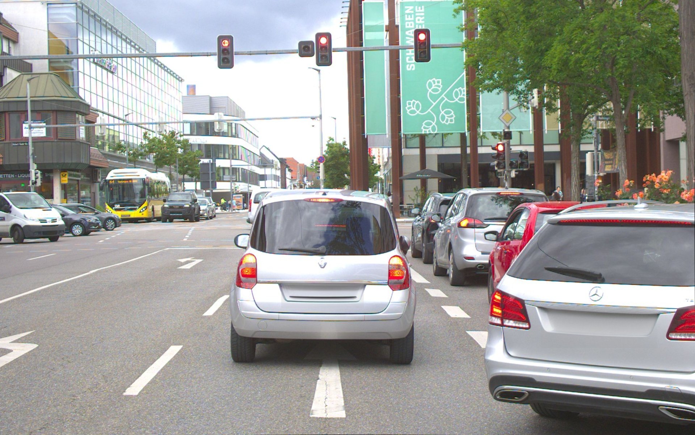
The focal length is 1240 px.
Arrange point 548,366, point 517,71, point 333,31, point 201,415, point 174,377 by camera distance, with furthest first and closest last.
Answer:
point 333,31 > point 517,71 > point 174,377 > point 201,415 > point 548,366

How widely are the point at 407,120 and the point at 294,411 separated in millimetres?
60397

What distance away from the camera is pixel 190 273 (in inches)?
914

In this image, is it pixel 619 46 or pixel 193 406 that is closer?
pixel 193 406

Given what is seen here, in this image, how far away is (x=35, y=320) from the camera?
14852 mm

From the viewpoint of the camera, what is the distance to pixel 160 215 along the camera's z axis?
75555 mm

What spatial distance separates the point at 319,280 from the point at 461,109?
58.9 m

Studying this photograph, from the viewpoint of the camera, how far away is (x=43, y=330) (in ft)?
44.3

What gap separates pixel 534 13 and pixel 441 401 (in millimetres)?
19419

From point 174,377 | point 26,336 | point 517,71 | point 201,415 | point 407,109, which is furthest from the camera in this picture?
point 407,109

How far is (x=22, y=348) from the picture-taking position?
39.6ft

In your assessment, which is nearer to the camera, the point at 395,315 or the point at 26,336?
the point at 395,315

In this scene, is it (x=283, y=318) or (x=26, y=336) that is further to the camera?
(x=26, y=336)

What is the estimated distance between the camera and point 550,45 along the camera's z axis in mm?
27641

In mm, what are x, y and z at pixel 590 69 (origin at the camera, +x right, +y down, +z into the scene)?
(5834, -3378, 29483)

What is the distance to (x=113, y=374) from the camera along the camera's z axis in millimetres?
10425

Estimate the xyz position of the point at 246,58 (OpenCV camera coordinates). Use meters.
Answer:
(-3.08, -4.79, 38.63)

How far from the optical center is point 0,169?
77343 mm

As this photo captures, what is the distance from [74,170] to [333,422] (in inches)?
2808

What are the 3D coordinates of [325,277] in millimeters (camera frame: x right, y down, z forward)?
(-166, 554, 10710)

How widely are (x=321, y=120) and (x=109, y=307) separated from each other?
2109 inches

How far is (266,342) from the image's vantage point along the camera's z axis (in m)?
11.2

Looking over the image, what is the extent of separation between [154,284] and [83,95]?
193 feet
